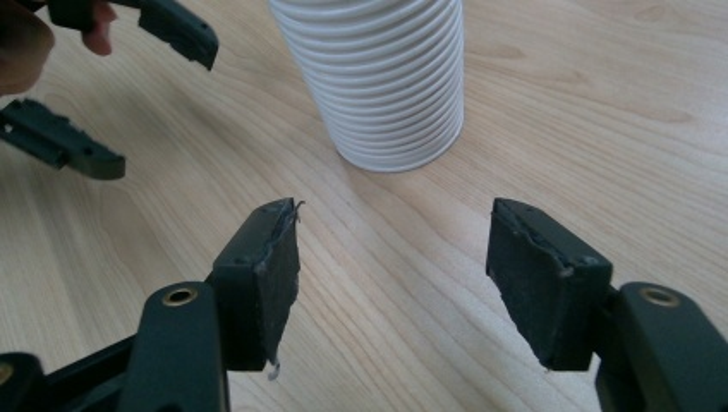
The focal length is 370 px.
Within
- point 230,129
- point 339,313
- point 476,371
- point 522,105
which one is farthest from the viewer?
point 230,129

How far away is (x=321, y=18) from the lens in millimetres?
116

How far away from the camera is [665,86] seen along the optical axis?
175mm

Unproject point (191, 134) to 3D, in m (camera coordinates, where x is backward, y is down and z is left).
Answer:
(-0.241, -0.046, 0.111)

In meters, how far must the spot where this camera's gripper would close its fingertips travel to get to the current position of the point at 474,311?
0.061

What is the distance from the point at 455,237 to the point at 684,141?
10.7 centimetres

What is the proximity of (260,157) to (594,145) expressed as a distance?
17.2cm

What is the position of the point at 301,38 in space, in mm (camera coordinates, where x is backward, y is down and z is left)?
(-127, -57, 21)

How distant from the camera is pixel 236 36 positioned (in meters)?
0.285

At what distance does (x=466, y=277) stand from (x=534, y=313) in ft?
0.255

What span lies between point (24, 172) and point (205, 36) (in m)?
0.191

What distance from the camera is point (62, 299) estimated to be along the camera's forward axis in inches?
7.90

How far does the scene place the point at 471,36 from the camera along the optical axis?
22.3cm

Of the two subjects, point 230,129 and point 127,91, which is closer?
point 230,129

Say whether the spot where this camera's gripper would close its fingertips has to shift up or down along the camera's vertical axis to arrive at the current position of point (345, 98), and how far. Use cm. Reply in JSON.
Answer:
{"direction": "up", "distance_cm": 4.9}

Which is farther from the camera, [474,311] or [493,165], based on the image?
[493,165]

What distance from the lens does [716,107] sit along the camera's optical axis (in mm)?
164

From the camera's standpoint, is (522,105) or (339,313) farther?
(522,105)

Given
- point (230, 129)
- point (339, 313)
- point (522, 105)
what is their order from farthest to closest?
point (230, 129)
point (522, 105)
point (339, 313)

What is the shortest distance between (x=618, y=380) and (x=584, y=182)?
0.119 m

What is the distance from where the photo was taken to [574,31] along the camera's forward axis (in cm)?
20.6

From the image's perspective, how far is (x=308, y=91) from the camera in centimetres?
23.5

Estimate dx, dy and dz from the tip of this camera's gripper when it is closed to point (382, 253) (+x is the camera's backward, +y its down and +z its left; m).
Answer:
(-0.056, 0.015, 0.000)

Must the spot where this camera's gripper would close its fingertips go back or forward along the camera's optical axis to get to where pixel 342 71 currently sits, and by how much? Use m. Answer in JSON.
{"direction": "forward", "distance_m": 0.022}

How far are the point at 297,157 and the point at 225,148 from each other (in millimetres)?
51

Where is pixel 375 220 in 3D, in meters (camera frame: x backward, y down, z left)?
(-0.178, 0.007, -0.006)

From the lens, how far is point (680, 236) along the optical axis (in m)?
0.142
